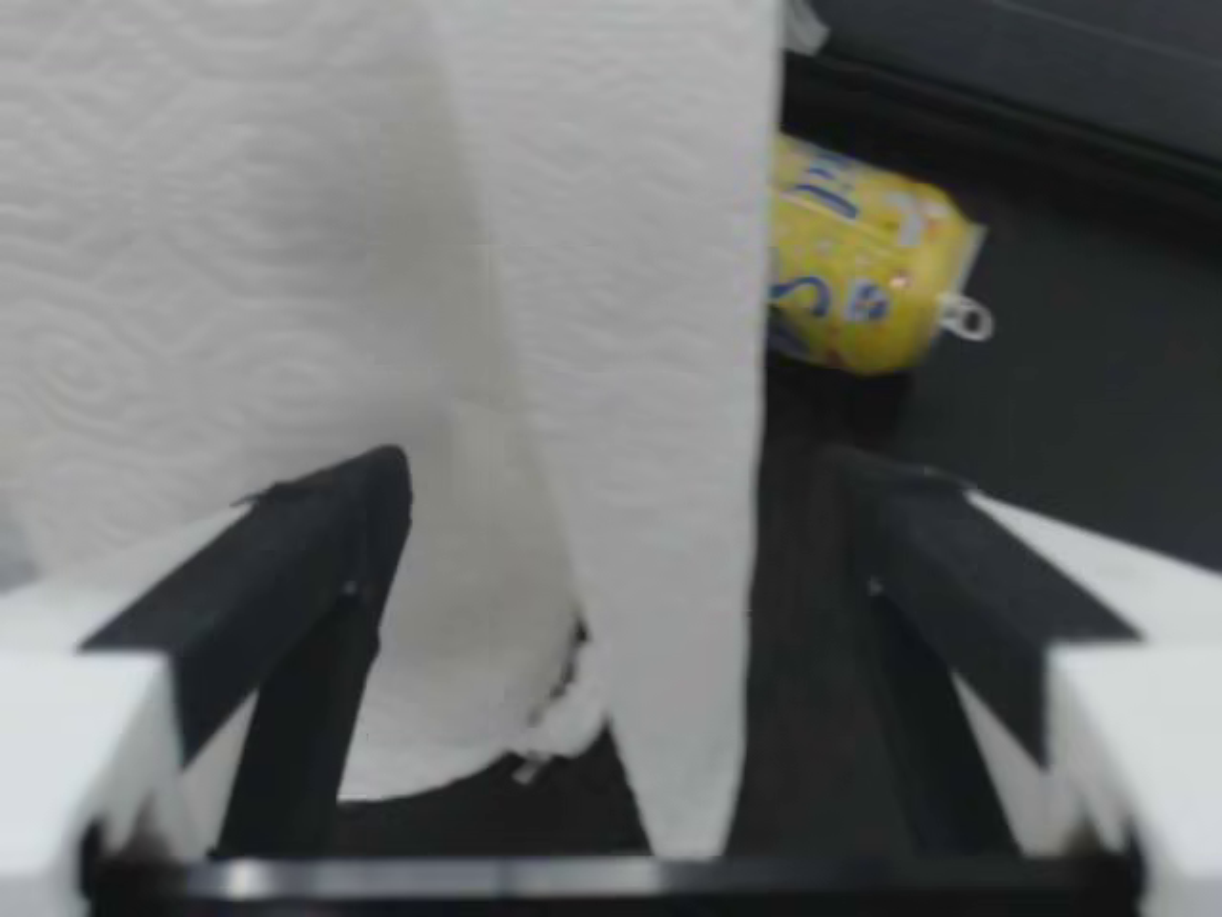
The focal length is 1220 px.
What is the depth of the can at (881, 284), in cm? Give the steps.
Actual size ~ 6.4 cm
Opposite edges: (879, 373), (884, 171)
Size in pixels = sqrt((884 - 879)**2 + (373 - 171)**2) = 202 px
Distance = focal length * actual size / size in pixels = 1220 * 6.4 / 202 = 38.7 cm
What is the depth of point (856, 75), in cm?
53.0
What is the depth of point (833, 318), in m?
0.38
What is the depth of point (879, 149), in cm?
51.8
